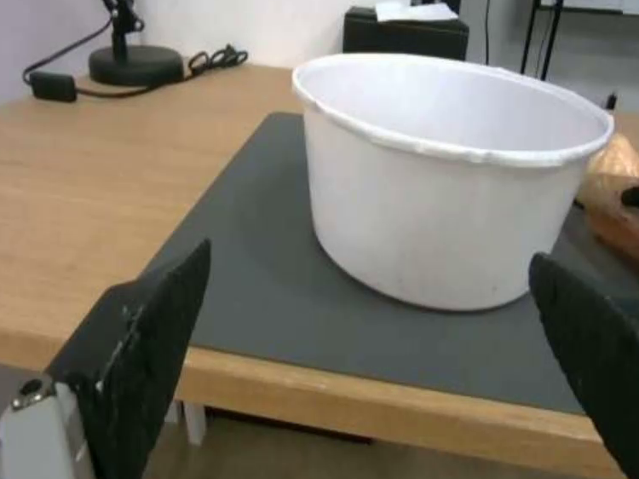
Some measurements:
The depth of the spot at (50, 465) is 6.5 cm.
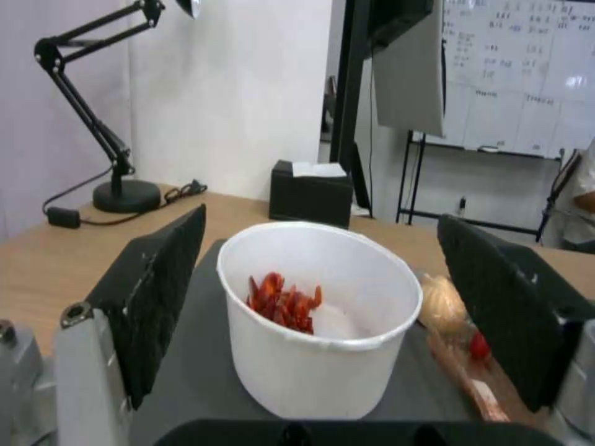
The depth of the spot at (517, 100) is 263.8 cm.
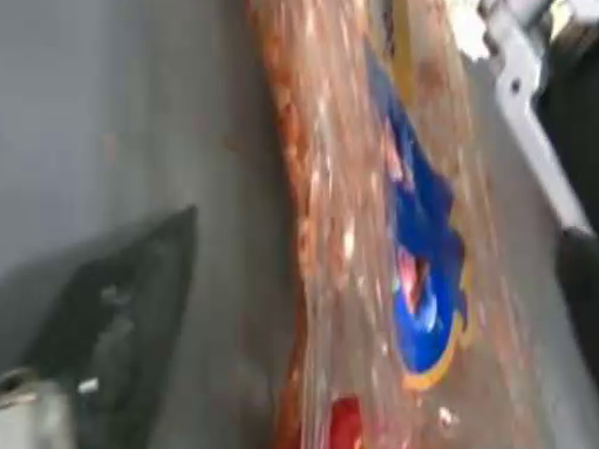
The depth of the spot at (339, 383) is 10.7 cm.
